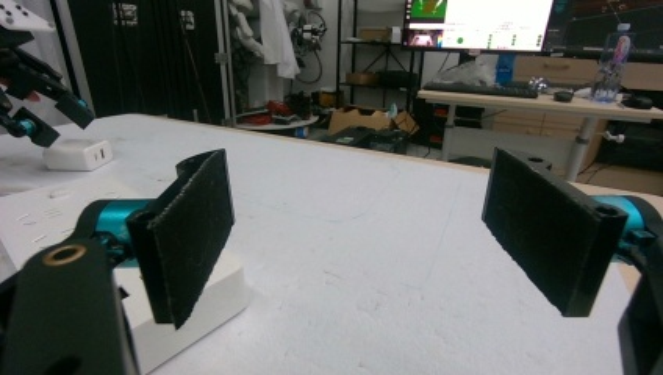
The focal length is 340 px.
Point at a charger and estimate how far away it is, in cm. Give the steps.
Pixel: (75, 155)
Endpoints: (77, 139), (77, 171)
Span in pixels = 171 - 139 = 32 px
True span ≈ 3.9 cm
Distance = focal length × true span / span in pixels = 340 × 3.9 / 32 = 41.4 cm
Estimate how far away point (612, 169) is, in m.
2.016
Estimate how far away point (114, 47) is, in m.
1.555
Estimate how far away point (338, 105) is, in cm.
338.3
